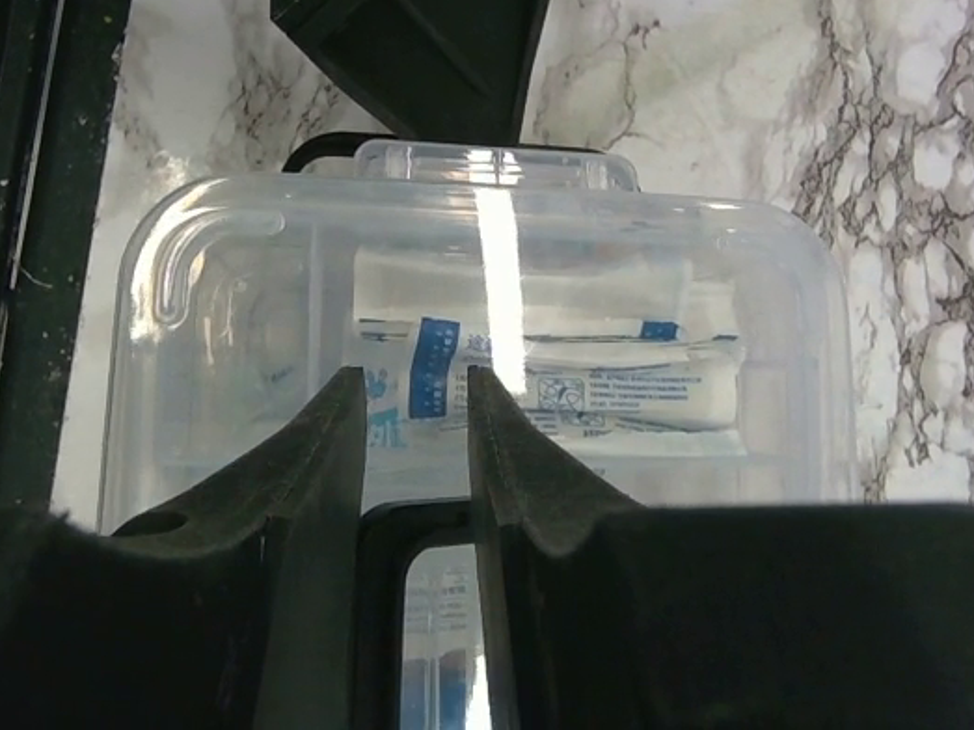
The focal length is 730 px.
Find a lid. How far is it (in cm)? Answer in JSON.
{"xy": [688, 256], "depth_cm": 17.8}
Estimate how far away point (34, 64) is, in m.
0.286
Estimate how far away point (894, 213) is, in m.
0.330
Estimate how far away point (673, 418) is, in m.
0.174
